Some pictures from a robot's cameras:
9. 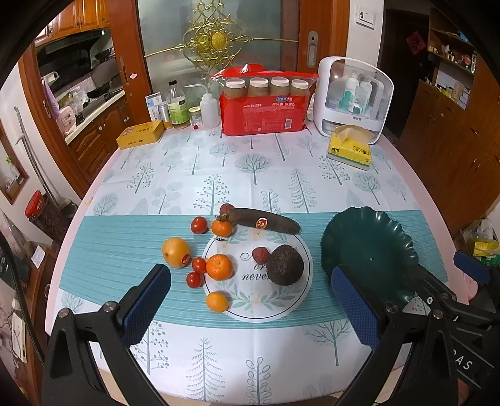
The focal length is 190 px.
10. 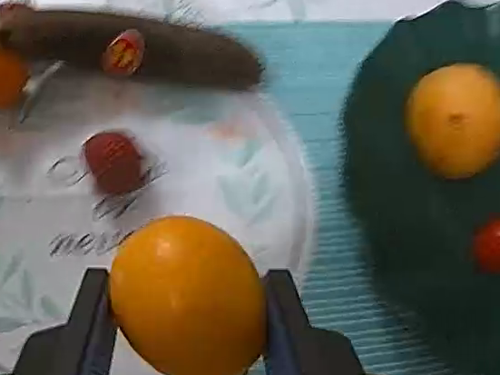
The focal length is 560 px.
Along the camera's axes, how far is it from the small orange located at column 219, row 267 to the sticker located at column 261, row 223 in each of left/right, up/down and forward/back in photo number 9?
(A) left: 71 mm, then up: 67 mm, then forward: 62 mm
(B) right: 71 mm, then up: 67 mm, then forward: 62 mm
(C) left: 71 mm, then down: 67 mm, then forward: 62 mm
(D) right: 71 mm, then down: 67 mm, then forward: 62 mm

B

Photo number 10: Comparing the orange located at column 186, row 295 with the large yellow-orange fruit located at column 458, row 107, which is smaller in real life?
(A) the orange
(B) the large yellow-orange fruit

A

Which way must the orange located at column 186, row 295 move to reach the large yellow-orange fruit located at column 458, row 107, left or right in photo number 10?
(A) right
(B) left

A

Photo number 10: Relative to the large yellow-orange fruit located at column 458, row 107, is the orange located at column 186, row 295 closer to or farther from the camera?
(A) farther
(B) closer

B

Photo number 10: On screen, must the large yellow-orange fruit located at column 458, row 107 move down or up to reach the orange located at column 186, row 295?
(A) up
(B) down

B

